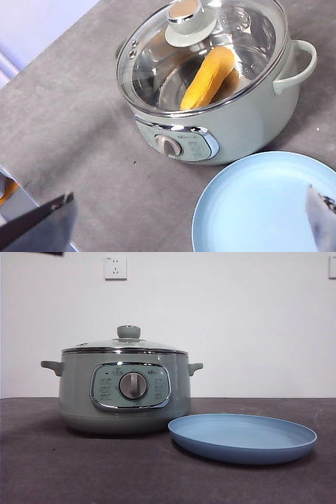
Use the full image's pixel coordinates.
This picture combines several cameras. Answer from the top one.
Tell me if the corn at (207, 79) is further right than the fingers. yes
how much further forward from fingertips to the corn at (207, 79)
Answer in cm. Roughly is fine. approximately 37 cm
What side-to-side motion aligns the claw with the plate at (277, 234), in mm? right 100 mm
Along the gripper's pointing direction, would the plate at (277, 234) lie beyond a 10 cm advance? yes
